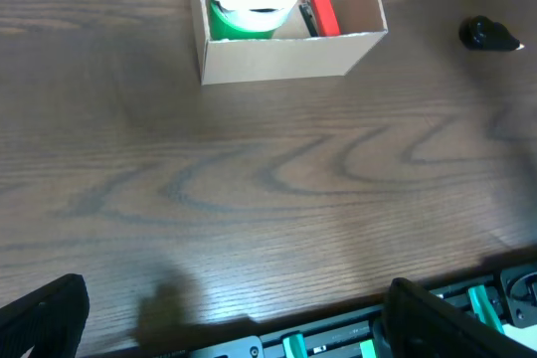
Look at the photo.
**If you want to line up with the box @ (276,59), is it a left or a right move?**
Confirmed: right.

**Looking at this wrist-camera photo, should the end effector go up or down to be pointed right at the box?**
Should be up.

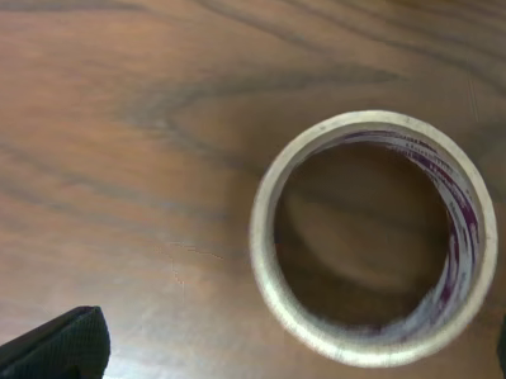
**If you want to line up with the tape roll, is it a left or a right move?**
Confirmed: right.

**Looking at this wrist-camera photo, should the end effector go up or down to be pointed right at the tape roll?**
Should be down.

